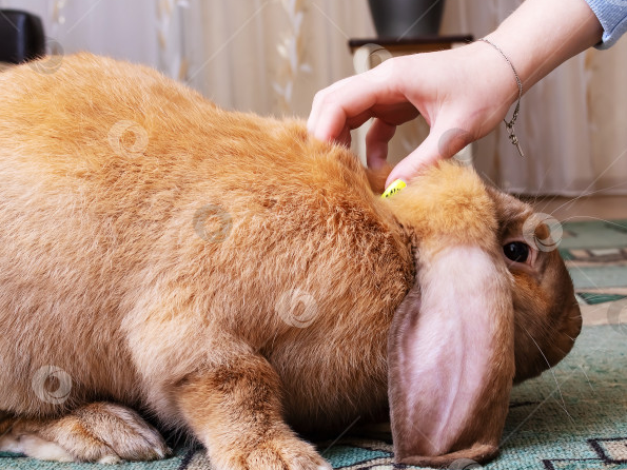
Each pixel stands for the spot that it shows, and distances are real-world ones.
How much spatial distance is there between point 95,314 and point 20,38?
277 centimetres

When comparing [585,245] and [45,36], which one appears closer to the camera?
[585,245]

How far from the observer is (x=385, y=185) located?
1156mm

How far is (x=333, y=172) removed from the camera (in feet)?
3.45

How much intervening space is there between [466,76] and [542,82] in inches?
133

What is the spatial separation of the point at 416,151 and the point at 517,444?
0.40 m

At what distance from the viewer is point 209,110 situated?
1.15 m

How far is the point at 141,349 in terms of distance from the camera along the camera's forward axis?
3.18ft

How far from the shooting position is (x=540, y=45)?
1225mm

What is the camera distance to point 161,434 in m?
1.10

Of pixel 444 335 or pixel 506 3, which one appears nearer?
pixel 444 335

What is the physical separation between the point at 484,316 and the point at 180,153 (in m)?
0.41

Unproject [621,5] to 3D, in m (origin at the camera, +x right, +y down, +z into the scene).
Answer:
(0.46, -0.34, 1.23)

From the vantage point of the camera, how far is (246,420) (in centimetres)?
96

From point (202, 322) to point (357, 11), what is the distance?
356cm

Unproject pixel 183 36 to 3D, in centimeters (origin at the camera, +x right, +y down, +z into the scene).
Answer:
(-66, -102, 434)

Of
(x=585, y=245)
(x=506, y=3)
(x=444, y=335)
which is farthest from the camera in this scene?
(x=506, y=3)

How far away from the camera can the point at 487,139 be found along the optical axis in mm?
4276

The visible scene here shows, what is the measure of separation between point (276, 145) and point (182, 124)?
121mm

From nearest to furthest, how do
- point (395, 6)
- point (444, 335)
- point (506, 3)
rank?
point (444, 335) → point (395, 6) → point (506, 3)

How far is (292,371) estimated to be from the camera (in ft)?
3.29

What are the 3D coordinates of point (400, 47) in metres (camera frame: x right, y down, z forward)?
(0.36, -0.76, 3.39)
